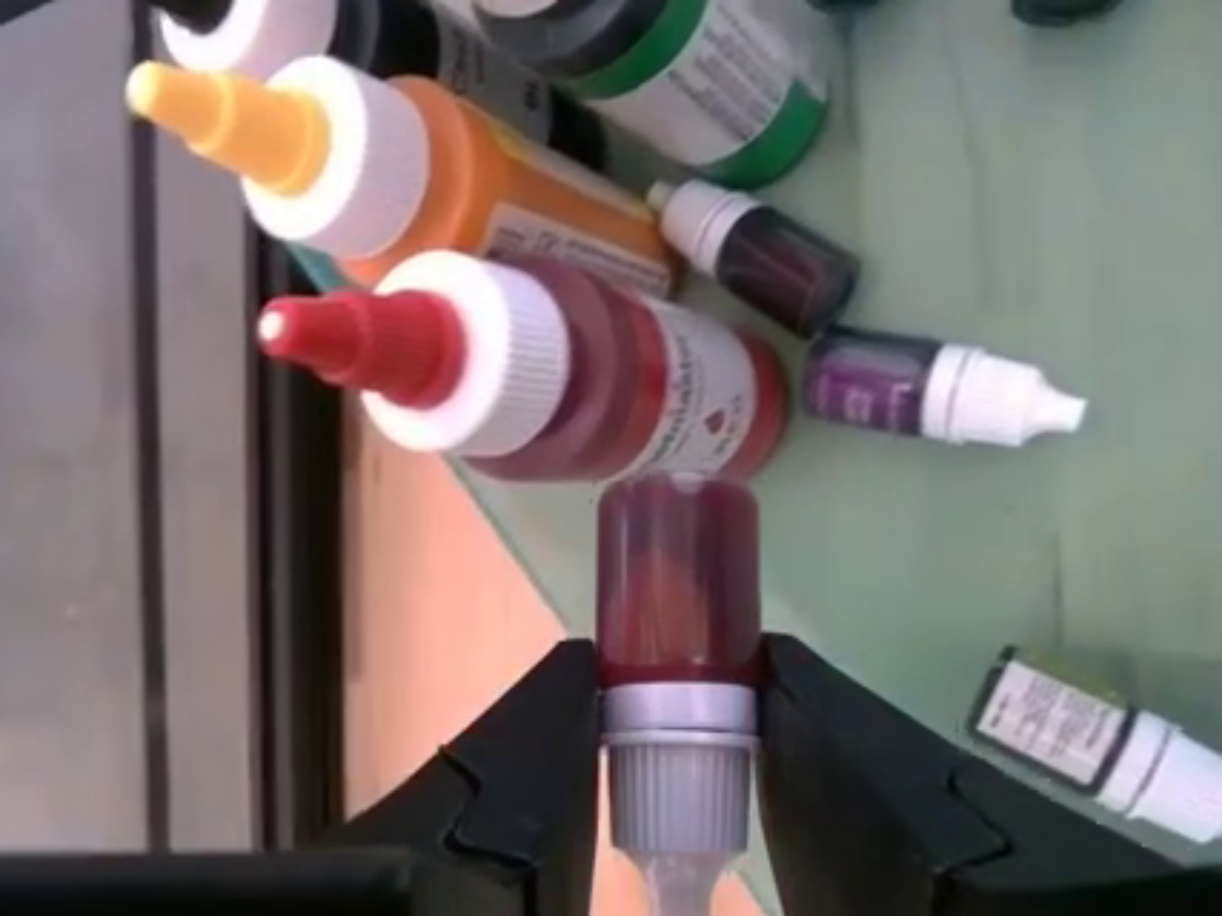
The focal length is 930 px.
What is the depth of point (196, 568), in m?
1.510
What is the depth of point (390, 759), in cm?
26.2
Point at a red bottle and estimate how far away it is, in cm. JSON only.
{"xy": [525, 370], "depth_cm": 12.3}
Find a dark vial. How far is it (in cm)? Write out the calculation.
Position in the image: (779, 267)
Edges: (725, 287), (773, 209)
Size in pixels = √((773 − 725)² + (287 − 209)²) = 92 px
Actual size ≈ 1.8 cm
Depth = focal length × actual size ÷ size in pixels = 930 × 1.8 ÷ 92 = 18.2 cm
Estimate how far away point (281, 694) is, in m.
0.259
